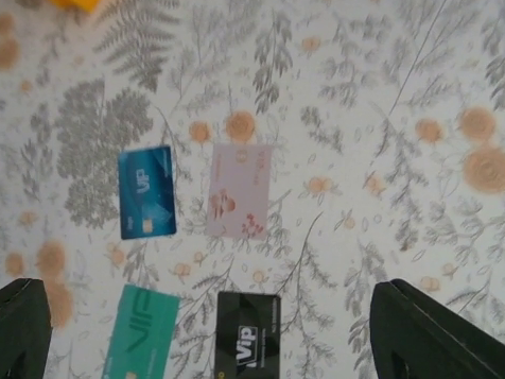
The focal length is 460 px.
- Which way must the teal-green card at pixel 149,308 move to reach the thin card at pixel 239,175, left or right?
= right
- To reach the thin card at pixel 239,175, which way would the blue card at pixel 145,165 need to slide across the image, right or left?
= right
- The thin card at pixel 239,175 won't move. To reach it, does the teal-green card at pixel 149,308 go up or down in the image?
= up
